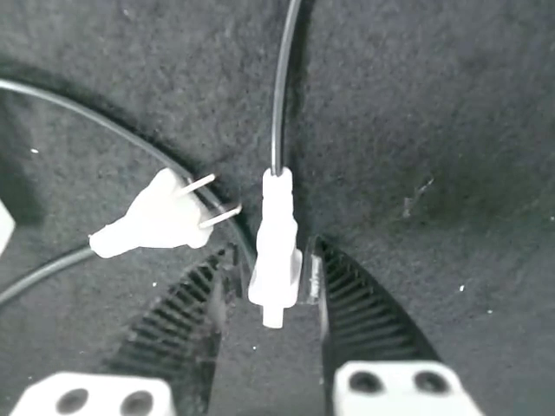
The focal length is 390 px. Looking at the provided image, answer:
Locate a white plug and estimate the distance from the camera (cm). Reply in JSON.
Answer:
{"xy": [276, 261], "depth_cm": 11.9}

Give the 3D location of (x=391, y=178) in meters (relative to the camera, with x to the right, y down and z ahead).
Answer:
(0.035, -0.007, 0.117)

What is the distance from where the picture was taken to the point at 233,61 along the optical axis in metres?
0.101

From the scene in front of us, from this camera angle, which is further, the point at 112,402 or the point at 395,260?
the point at 395,260

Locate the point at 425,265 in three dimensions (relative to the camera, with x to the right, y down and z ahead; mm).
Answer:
(51, 21, 133)

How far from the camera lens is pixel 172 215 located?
11.7 cm

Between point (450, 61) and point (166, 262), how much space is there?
0.348 ft

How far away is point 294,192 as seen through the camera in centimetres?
12.1

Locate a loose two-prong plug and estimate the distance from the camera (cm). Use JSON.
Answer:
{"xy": [148, 227], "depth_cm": 11.6}

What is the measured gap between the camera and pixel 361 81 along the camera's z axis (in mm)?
103

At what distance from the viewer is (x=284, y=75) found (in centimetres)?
10.2

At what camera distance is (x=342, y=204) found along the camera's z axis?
0.400ft

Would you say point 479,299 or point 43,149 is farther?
point 479,299

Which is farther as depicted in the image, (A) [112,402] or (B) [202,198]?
(B) [202,198]

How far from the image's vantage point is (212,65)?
102 millimetres

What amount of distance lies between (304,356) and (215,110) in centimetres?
10.6

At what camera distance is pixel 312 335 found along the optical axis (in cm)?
15.3

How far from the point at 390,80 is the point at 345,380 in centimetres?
7.3

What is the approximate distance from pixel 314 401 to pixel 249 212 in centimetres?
10.2
